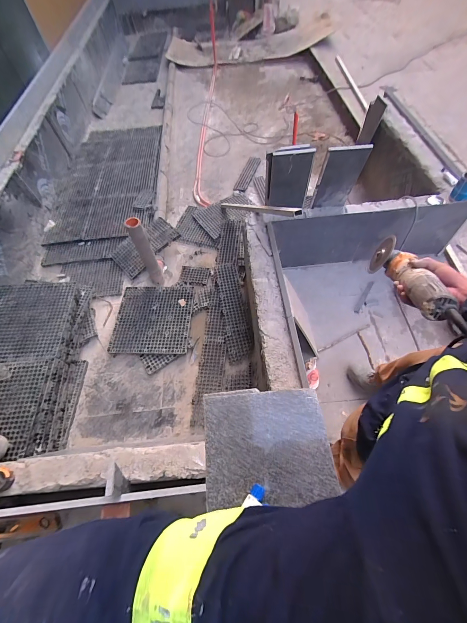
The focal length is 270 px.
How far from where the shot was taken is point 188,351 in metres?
1.64

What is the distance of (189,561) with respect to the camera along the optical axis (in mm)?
184

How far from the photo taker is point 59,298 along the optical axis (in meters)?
1.59

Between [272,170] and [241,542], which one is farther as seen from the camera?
[272,170]

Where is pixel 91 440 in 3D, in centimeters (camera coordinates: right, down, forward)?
(-74.6, 67.5, 143.5)

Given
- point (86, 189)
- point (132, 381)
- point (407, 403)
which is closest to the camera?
point (407, 403)

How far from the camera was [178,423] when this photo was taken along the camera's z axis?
1465 millimetres

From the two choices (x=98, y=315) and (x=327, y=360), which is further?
(x=98, y=315)

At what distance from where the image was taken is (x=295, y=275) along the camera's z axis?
65.39 inches

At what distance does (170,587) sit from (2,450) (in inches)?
56.12

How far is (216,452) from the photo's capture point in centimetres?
39.0

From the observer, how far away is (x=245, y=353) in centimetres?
161.3

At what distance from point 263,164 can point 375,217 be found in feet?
4.49

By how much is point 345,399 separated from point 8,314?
1.86 metres

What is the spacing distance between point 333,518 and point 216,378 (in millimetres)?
1424

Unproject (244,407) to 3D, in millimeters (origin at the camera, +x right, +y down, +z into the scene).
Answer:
(17, 147, 419)

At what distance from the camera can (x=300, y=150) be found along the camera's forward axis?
3.886ft

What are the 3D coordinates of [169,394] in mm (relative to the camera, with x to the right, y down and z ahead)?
(-365, 470, 1554)

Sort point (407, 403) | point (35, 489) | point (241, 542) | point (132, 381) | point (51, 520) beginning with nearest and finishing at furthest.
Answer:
point (241, 542) → point (407, 403) → point (35, 489) → point (51, 520) → point (132, 381)

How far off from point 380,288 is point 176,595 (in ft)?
5.47

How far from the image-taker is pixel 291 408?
414 mm

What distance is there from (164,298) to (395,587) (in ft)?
5.92

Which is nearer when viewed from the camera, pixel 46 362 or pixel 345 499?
pixel 345 499
